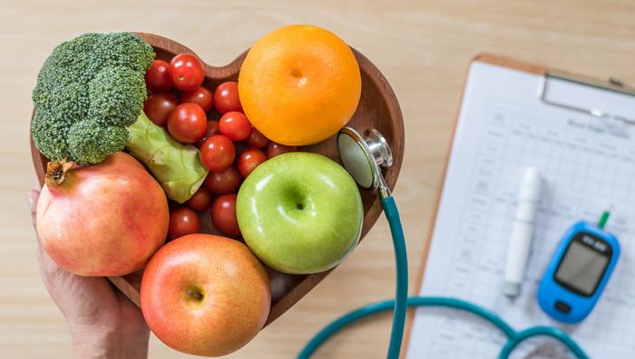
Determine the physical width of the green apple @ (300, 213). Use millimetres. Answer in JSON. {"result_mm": 78}
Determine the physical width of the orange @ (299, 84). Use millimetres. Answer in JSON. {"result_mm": 79}
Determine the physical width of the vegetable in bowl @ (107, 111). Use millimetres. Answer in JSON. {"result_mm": 90}
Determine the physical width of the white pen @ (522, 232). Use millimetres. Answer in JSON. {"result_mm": 17}
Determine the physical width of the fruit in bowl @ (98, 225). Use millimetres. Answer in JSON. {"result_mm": 82}
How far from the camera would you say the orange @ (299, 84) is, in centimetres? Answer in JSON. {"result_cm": 59.6}
